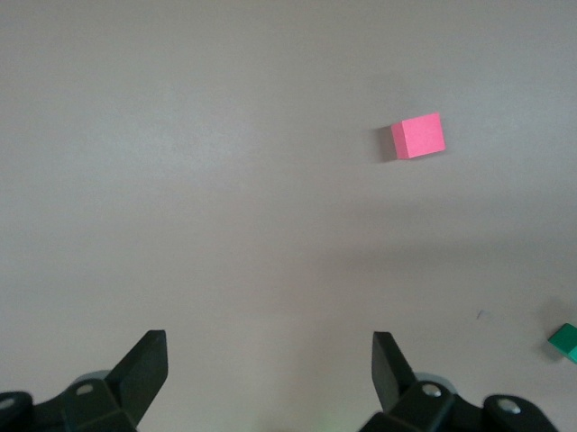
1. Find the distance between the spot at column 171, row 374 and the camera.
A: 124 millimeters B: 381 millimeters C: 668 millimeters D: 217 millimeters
C: 668 millimeters
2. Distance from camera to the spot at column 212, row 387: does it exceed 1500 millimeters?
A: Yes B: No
B: No
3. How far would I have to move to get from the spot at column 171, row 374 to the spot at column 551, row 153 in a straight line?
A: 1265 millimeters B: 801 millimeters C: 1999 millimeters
B: 801 millimeters
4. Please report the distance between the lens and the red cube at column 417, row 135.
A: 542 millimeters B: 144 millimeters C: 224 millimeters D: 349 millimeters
A: 542 millimeters
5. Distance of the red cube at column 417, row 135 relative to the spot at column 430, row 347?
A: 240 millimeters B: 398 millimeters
B: 398 millimeters
